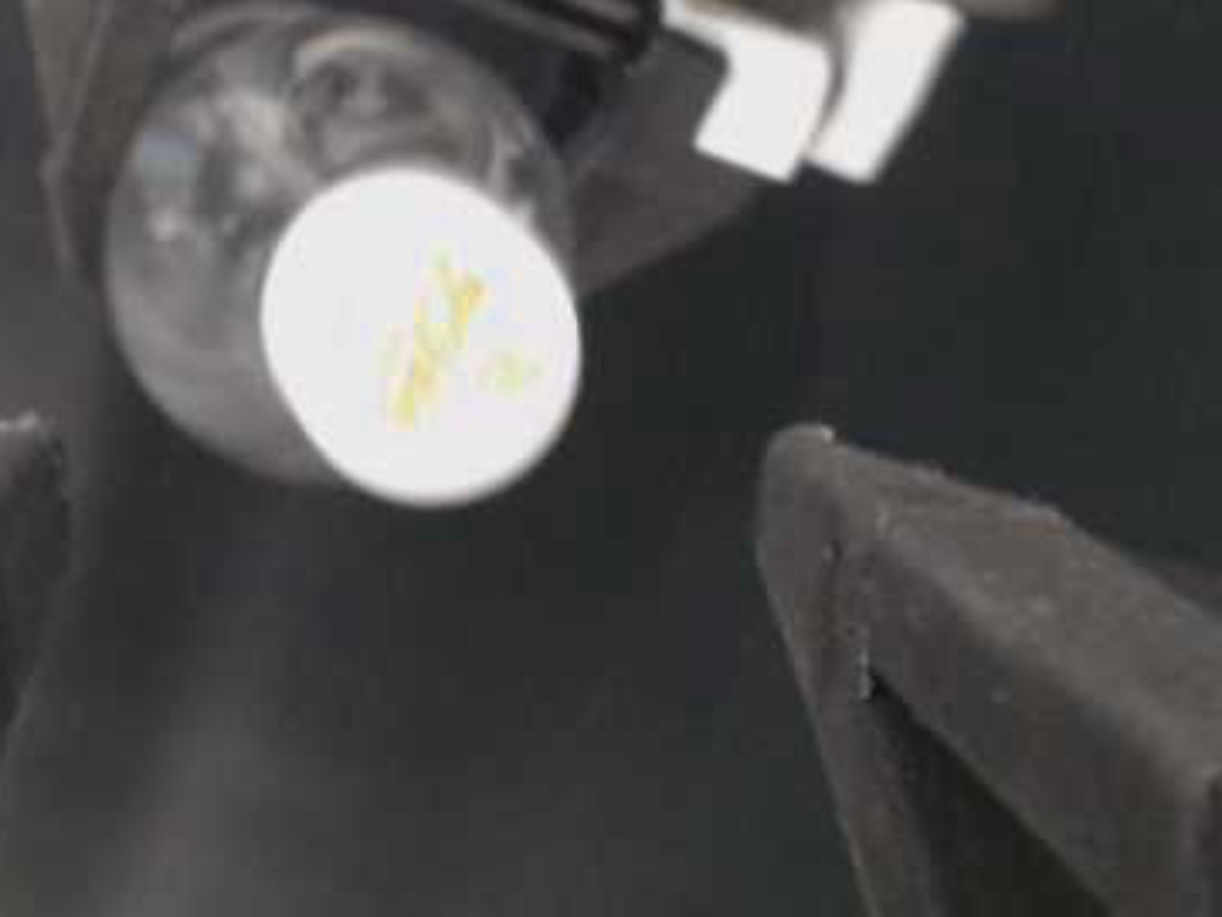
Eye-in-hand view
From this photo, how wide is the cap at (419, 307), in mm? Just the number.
36
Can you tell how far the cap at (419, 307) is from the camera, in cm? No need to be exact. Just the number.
23
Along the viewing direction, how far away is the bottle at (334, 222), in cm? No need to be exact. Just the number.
23
